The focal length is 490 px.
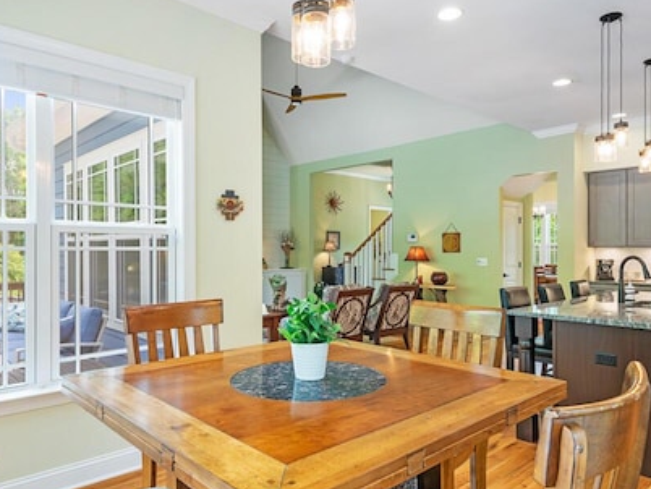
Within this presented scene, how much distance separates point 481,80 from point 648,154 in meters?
1.52

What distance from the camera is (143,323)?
6.65 feet

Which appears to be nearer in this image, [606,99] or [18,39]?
[18,39]

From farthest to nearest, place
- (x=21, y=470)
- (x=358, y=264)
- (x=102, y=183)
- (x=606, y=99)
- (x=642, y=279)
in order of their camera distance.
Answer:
1. (x=358, y=264)
2. (x=642, y=279)
3. (x=606, y=99)
4. (x=102, y=183)
5. (x=21, y=470)

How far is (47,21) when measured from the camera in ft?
8.07

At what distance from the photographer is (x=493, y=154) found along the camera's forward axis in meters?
6.51

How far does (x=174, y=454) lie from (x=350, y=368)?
81 centimetres

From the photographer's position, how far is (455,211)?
693 cm

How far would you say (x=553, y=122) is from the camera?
5686mm

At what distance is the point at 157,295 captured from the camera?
9.48 ft

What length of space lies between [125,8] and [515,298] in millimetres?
3094

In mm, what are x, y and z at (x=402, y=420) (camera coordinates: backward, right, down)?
(-1189, 193, 439)

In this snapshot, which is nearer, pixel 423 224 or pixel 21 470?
pixel 21 470

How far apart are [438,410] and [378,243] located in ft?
23.4

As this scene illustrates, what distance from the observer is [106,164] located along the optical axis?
277cm

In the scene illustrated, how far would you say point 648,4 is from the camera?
299 cm

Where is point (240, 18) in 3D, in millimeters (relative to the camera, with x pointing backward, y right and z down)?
(-3151, -530, -1416)

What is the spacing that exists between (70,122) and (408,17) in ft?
6.99

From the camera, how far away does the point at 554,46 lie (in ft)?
11.9

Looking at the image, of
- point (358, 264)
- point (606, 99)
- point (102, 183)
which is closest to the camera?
point (102, 183)

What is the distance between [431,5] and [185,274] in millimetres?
2223

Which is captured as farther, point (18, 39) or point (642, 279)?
point (642, 279)

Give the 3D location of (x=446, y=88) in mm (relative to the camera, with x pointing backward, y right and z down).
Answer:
(-4586, 1136, -1452)
